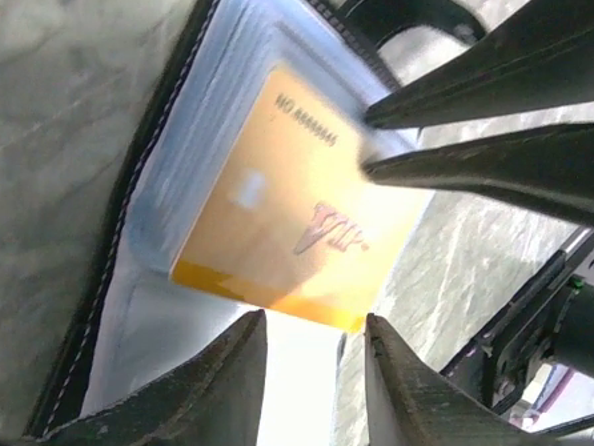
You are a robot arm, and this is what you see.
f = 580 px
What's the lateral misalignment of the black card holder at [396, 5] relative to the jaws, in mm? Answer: right by 22 millimeters
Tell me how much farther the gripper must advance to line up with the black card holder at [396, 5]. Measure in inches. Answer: roughly 3.2 inches
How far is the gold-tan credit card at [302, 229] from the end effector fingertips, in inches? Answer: roughly 1.0 inches
